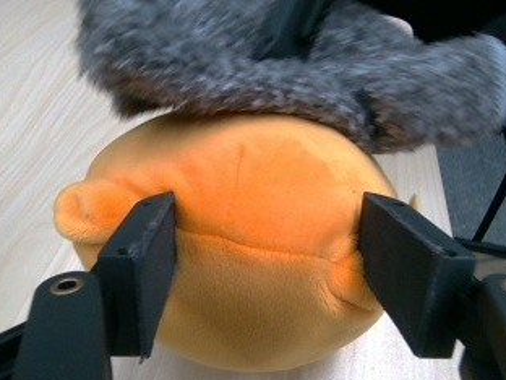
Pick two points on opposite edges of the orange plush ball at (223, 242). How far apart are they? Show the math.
Actual size ~ 8.0 cm
Edge pixels: (222, 367), (225, 115)
Size in the image = sqrt((225 - 222)**2 + (367 - 115)**2) = 252 px
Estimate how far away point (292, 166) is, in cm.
9.3
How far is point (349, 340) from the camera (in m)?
0.105
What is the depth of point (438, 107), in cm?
12.1
